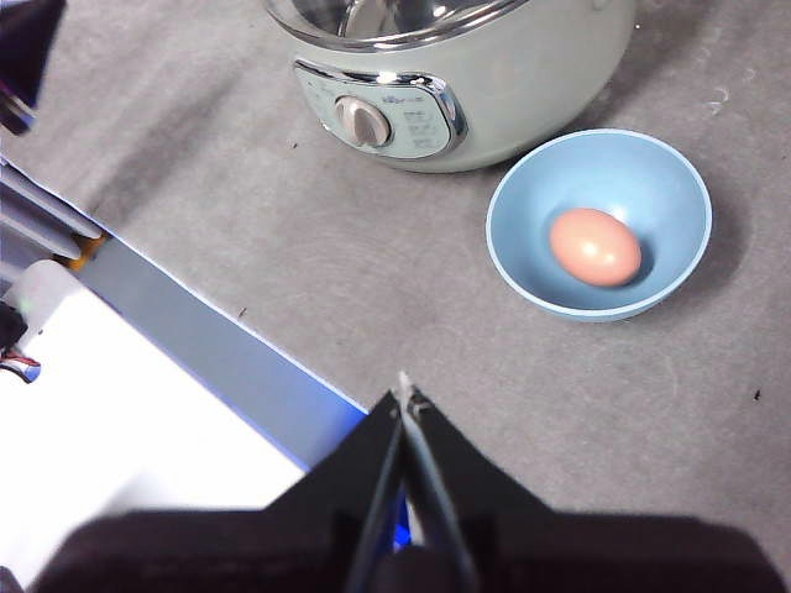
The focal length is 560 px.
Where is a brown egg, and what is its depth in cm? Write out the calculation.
Location: (596, 245)
Edge pixels: (550, 228), (640, 267)
Size in pixels = √((640 - 550)² + (267 - 228)²) = 98 px
Actual size ≈ 5.7 cm
Depth = focal length × actual size / size in pixels = 560 × 5.7 / 98 = 32.6 cm
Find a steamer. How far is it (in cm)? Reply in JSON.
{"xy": [494, 87], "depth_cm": 33.0}
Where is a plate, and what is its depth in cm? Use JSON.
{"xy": [532, 247], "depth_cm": 36.3}
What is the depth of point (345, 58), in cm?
32.8
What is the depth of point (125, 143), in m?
0.568
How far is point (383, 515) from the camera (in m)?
0.096
